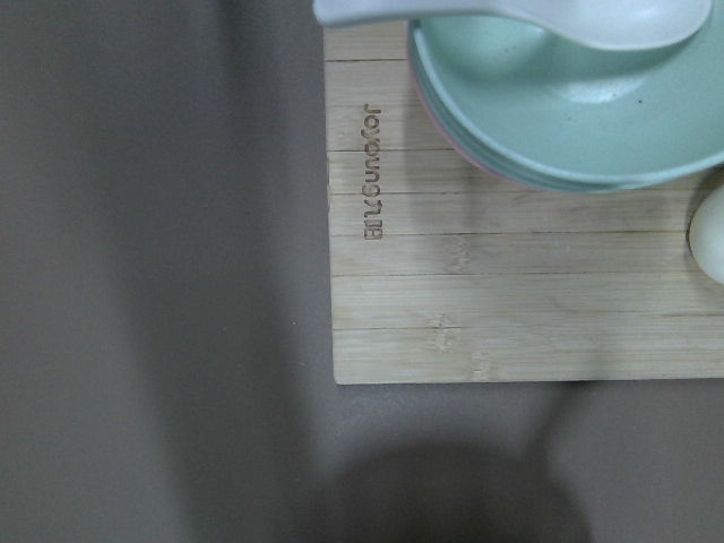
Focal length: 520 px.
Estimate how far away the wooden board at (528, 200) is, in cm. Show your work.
Actual size ≈ 20.1 cm
Endpoints: (329, 204), (702, 198)
Size in the image = sqrt((702 - 329)^2 + (204 - 198)^2) = 373 px
Depth = focal length * actual size / size in the image = 520 * 20.1 / 373 = 28.0 cm
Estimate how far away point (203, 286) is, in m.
0.307
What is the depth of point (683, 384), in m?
0.317
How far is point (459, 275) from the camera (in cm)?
28.9
